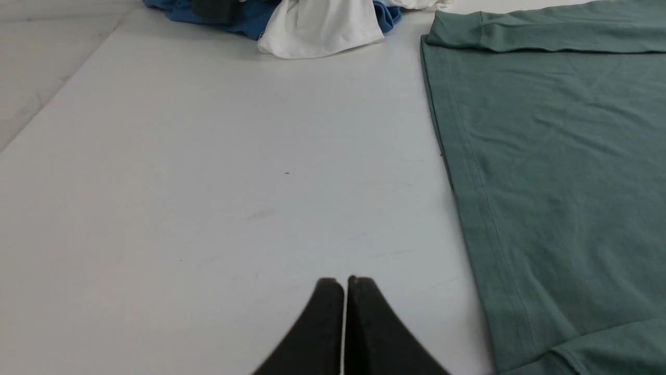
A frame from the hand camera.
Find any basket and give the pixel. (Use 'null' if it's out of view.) null
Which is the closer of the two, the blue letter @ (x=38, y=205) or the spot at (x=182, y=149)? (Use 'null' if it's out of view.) null
